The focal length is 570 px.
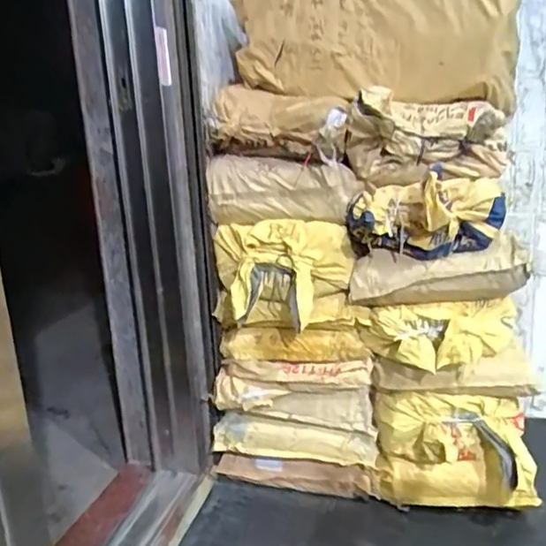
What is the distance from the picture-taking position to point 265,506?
1.67 meters

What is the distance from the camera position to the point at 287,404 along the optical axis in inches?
63.62

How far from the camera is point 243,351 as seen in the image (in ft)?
5.39

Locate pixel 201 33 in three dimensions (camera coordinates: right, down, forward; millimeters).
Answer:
(-201, -676, 1612)

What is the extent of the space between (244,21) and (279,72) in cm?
18.0

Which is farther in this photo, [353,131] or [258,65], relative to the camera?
[258,65]

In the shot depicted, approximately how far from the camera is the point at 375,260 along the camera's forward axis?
59.78 inches

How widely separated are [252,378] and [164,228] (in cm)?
49.5

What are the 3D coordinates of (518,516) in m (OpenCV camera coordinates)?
(0.670, 0.665, 1.563)

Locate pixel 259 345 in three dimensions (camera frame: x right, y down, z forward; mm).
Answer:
(-40, 210, 1668)

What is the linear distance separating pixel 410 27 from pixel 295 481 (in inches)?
51.32

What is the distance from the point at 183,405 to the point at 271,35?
3.679 ft

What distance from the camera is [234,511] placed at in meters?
1.64

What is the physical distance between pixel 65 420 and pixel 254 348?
1336 millimetres

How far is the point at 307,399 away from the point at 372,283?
1.243 feet

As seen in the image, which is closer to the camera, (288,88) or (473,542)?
(473,542)

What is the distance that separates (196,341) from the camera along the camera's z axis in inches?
67.26

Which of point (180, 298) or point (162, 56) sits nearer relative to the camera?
point (162, 56)

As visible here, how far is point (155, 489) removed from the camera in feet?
6.13

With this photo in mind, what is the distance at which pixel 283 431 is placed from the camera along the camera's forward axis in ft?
5.40

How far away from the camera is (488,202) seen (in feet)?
4.40
